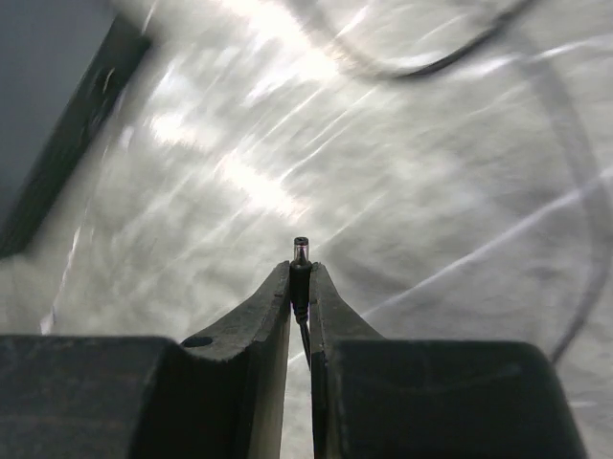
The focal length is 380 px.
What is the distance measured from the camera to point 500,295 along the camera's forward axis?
0.524 ft

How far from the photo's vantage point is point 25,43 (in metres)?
0.159

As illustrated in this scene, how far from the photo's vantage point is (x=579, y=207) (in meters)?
0.144

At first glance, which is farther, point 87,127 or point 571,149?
point 87,127

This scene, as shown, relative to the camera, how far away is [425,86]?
0.147m

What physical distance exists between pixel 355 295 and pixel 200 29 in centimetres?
13.9

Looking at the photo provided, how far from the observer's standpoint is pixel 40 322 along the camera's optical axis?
0.764 ft

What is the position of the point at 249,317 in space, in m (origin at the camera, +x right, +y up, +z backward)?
(-0.015, -0.022, -0.090)

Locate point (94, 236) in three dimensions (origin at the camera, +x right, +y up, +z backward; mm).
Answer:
(-121, -5, -206)

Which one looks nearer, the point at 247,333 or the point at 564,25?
the point at 247,333

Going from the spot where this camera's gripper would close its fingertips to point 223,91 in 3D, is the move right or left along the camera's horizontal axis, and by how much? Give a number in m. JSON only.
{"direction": "left", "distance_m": 0.035}

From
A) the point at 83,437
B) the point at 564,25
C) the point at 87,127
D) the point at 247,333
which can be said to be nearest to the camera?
the point at 83,437

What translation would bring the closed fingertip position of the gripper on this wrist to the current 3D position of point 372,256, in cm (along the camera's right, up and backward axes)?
(3.1, 0.5, -2.0)

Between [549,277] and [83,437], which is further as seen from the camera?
[549,277]

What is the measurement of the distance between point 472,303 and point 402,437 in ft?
0.491

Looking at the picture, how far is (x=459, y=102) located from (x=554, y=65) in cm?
3.4

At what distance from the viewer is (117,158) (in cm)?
19.0

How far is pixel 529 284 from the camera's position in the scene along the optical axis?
156 millimetres

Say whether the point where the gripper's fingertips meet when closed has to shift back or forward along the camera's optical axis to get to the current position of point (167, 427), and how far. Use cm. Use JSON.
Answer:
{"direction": "back", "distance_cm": 11.7}

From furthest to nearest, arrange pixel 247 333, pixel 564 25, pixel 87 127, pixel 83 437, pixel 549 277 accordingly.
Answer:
pixel 87 127 → pixel 549 277 → pixel 564 25 → pixel 247 333 → pixel 83 437

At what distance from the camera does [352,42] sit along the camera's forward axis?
0.492ft

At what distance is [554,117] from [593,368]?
10.7 centimetres

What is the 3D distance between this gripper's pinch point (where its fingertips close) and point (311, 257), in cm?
2.8

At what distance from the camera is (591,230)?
145 mm

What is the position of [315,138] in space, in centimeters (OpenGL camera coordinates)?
(0.1, 3.9, -16.3)

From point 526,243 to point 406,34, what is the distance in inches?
3.78

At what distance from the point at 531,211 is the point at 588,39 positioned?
63 millimetres
